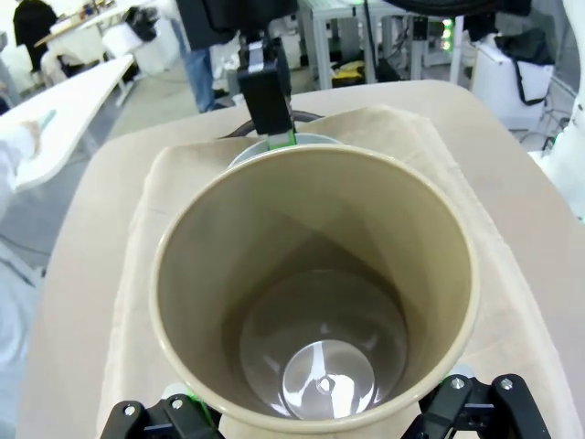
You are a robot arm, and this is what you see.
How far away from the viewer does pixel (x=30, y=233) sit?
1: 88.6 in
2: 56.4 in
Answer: 2: 56.4 in
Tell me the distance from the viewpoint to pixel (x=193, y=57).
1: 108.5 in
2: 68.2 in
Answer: 2: 68.2 in
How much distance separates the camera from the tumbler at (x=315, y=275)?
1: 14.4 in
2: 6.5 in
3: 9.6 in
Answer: 2: 6.5 in
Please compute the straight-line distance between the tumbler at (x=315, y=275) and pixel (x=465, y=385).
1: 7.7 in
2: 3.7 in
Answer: 2: 3.7 in
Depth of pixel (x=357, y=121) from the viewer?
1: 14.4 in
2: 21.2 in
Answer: 1: 14.4 in
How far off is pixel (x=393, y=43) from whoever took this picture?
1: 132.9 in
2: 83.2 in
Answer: 2: 83.2 in
